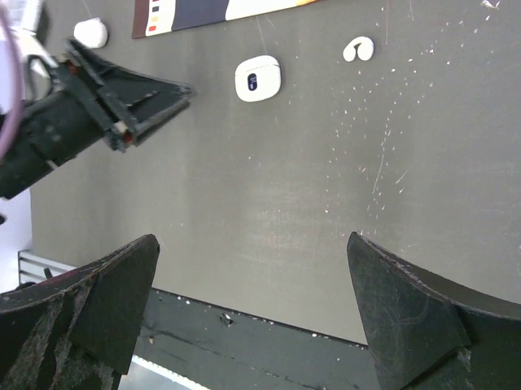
**How far forward of the tool tip is the small curved white earbud located at <362, 46>, along the tool axis? A rough figure will do.**
9 inches

**Measure how far the small white squarish case located at <257, 76> is from the gripper's fingertips. A rough figure will do.**
10 inches

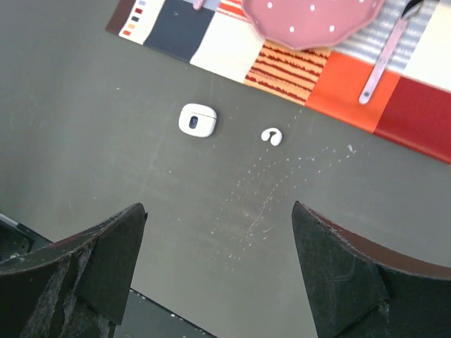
**How far forward of the tool tip is the placemat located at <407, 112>, along the tool axis? A rough figure will do.**
8 inches

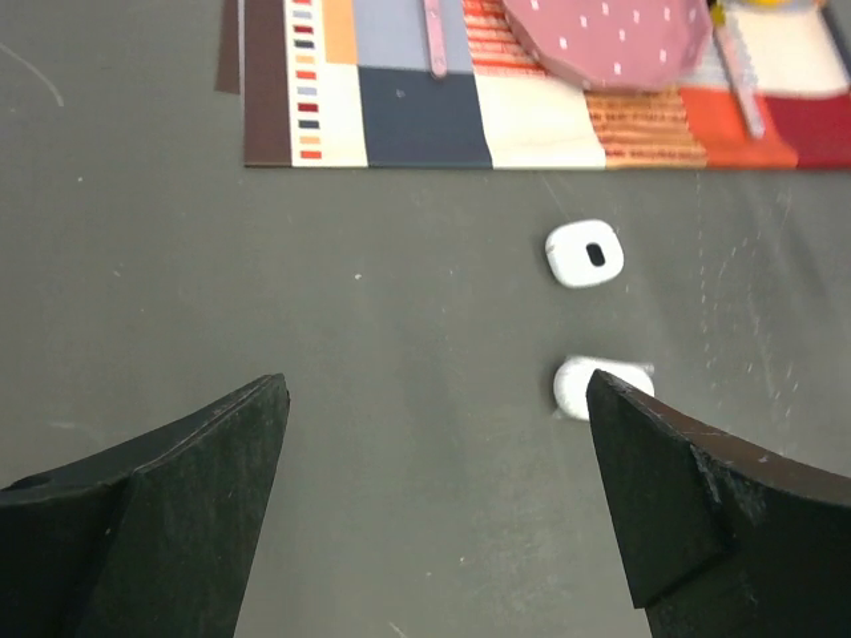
**How far forward of the tool tip is the placemat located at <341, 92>, along the tool axis? A rough figure will do.**
11 inches

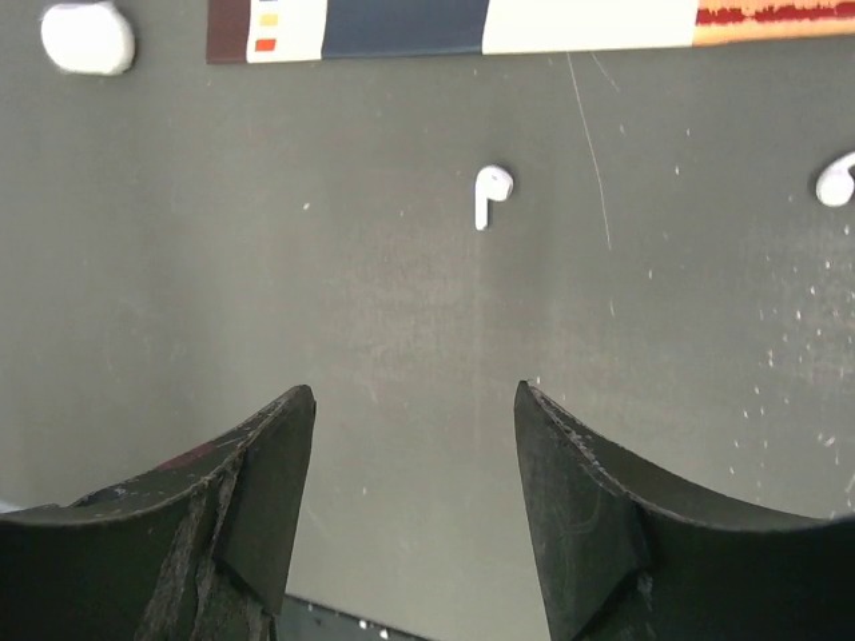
**How far forward of the tool tip is the white earbud located at <835, 186>, along the tool axis? A rough figure will do.**
4 inches

